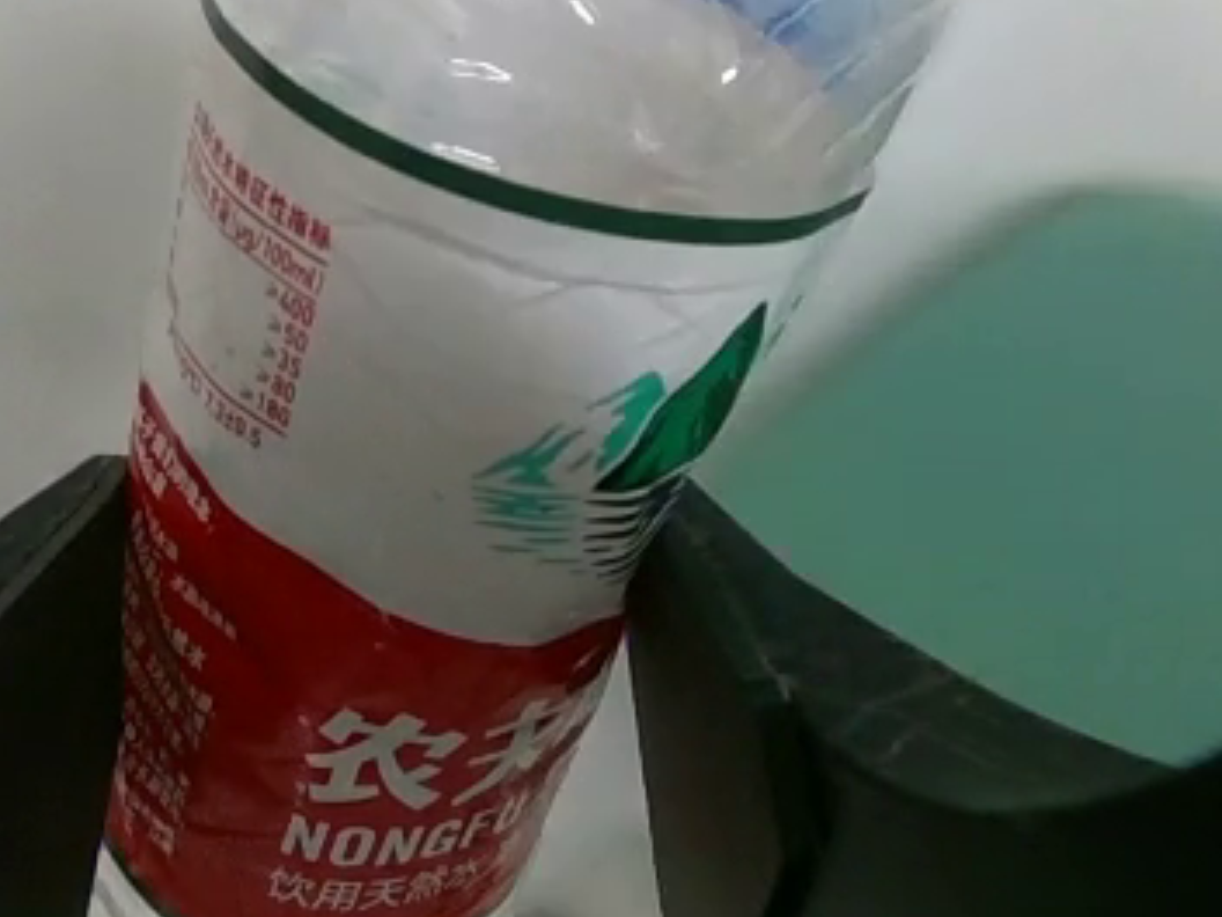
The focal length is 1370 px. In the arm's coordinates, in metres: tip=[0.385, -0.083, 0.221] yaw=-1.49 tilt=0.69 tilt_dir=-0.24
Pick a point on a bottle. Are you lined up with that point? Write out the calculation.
Bottle: at (508, 262)
Spot straight below the gripper: (383, 489)
Gap right in the picture ≈ -0.001 m
Gap up in the picture ≈ 0.033 m
Picture right, in the arm's axes = (cos(yaw), sin(yaw)) = (cos(-1.49), sin(-1.49)) = (0.081, -0.997)
Picture up, in the arm's axes = (-sin(yaw), cos(yaw)) = (0.997, 0.081)
Move = gap right · picture right + gap up · picture up = -0.001 · (0.081, -0.997) + 0.033 · (0.997, 0.081) = (0.033, 0.004) m
New position = tip + move = (0.385, -0.083) + (0.033, 0.004) = (0.418, -0.079) m
Length of the move = √(0.033² + 0.004²) = 0.033 m
Lined up (within 0.02 m)? 0.033 ≥ 0.02, so no
